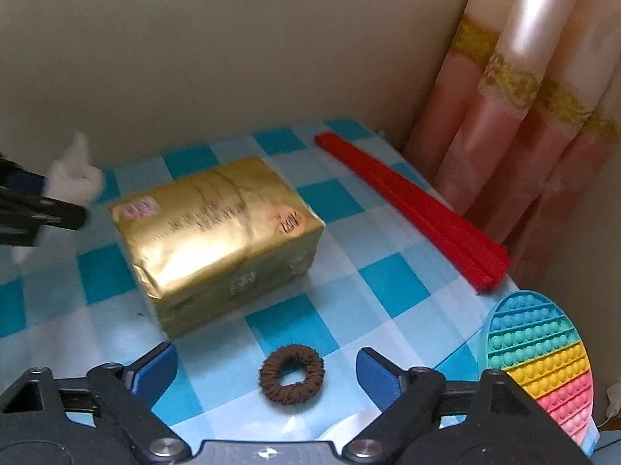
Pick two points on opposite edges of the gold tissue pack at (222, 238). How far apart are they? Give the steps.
Actual size ≈ 10.9 cm
Edges: (190, 174), (253, 299)
Size in the image = sqrt((253 - 190)^2 + (299 - 174)^2) = 140 px
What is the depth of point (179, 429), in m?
0.205
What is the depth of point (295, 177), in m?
0.360
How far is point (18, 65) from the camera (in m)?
0.190
